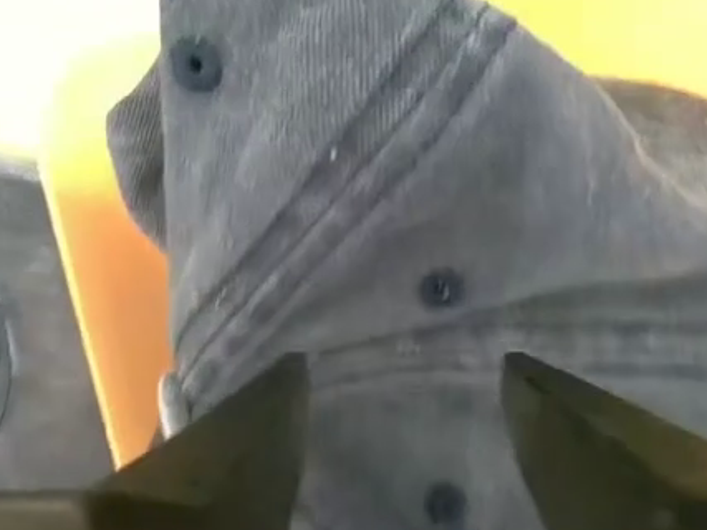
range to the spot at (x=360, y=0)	9.2 centimeters
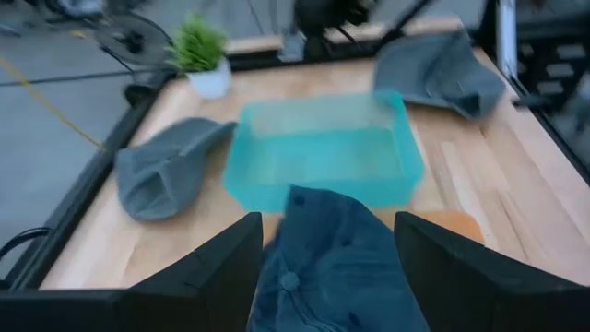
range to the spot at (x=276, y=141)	52.5 centimeters
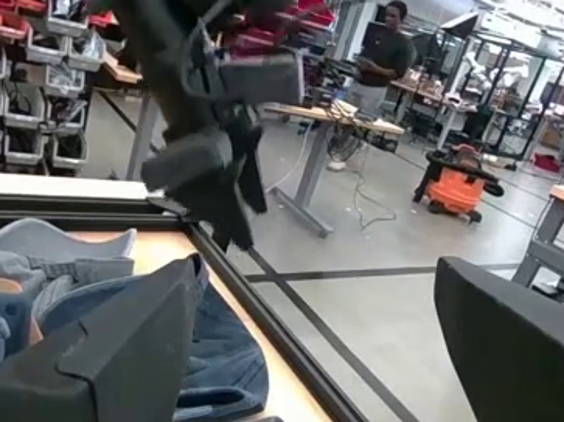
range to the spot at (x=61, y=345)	6.6 centimeters
